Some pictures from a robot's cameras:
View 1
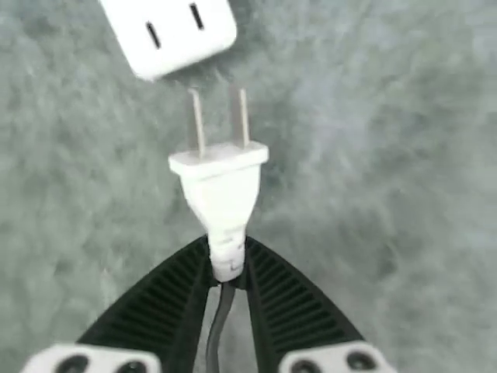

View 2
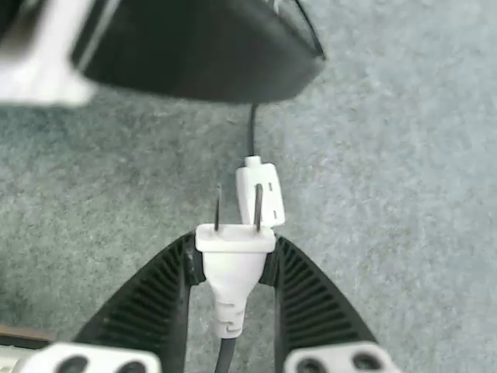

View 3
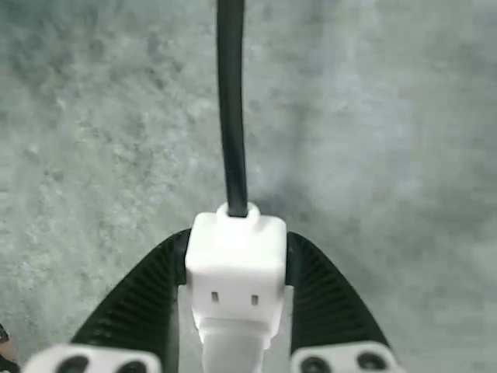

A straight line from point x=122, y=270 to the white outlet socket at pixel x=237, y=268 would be 7.5 centimeters long.
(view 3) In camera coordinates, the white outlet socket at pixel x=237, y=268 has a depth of 11.1 centimeters.
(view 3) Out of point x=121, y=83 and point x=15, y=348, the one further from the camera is point x=15, y=348.
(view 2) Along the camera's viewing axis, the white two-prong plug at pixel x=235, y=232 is 12.7 centimeters out.
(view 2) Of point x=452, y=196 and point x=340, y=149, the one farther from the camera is point x=452, y=196.
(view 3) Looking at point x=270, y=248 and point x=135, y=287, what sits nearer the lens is point x=135, y=287.
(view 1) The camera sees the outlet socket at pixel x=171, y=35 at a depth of 9.1 centimeters.
